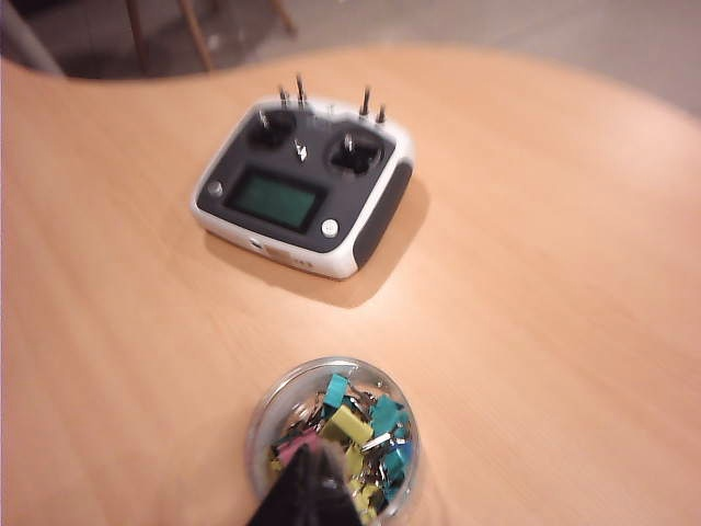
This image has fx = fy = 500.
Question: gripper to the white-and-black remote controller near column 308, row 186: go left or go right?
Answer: Left

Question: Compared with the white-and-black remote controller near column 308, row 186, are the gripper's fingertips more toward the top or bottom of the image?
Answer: Bottom

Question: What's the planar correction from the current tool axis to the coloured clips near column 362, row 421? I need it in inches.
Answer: Right: 0.4 in, down: 6.5 in

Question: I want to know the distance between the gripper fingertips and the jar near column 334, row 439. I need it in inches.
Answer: 8.8 in

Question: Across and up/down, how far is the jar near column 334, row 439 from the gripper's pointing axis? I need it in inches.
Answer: Left: 0.3 in, down: 6.8 in

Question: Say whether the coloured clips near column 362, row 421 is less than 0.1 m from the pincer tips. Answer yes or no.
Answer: No

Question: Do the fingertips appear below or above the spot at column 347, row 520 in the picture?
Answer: Above

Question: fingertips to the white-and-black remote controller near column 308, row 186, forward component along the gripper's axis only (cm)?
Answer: 31.7 cm

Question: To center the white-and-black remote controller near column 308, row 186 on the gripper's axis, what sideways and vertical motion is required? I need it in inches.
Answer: Left: 1.5 in, down: 3.1 in

